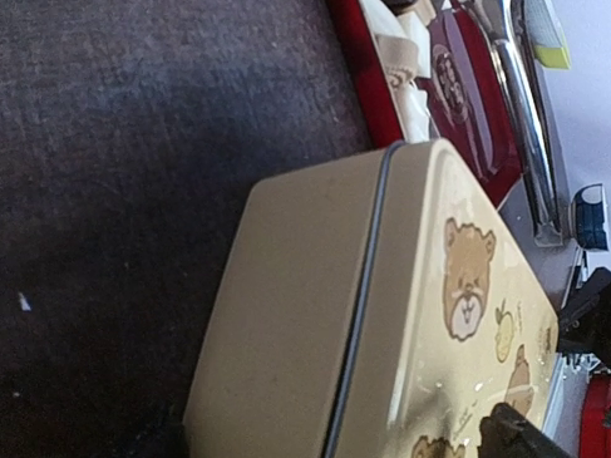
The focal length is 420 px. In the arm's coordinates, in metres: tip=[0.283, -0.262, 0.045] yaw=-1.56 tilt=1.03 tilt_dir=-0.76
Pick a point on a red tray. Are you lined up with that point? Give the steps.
Red tray: pixel (464, 97)
Going straight down, the gripper lands at: (334, 429)
Gap right in the picture ≈ 0.179 m
Gap up in the picture ≈ 0.176 m
Picture right, in the arm's axes = (cos(yaw), sin(yaw)) = (cos(-1.56), sin(-1.56)) = (0.011, -1.000)
Picture up, in the arm's axes = (-sin(yaw), cos(yaw)) = (1.000, 0.011)
Move = gap right * picture right + gap up * picture up = 0.179 * (0.011, -1.000) + 0.176 * (1.000, 0.011) = (0.178, -0.177) m
New position = tip + move = (0.283, -0.262) + (0.178, -0.177) = (0.461, -0.439) m
Length of the move = sqrt(0.178^2 + (-0.177)^2) = 0.251 m
Lined up (within 0.02 m)? 0.251 >= 0.02, so no
